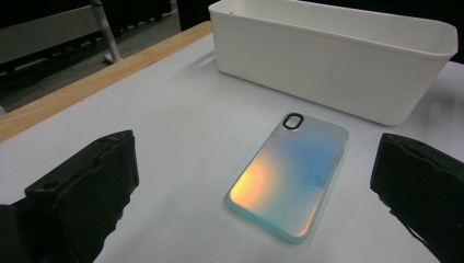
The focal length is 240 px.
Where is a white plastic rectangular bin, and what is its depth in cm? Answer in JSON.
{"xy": [358, 60], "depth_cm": 24.7}
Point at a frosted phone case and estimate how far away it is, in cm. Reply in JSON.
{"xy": [276, 194], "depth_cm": 21.5}
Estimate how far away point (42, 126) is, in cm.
29.1
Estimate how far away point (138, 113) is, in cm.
30.7
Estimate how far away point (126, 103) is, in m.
0.324
